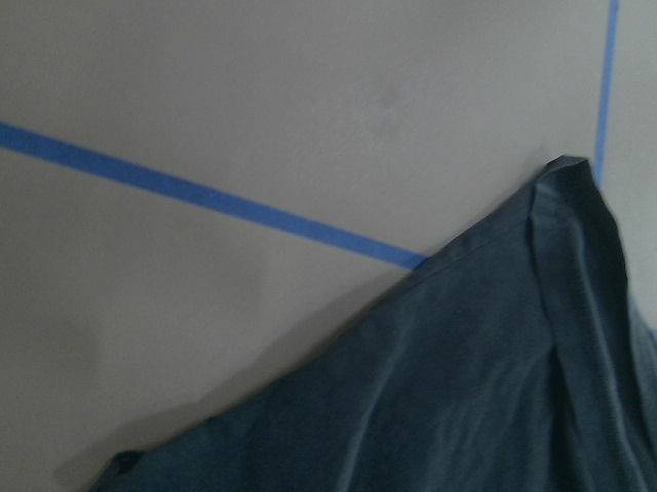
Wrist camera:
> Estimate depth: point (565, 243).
Looks like 0.308 m.
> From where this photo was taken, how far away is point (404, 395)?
I'd estimate 0.246 m.
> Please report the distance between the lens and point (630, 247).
I'd say 0.346 m.
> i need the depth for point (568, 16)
Point (568, 16) sits about 0.336 m away.
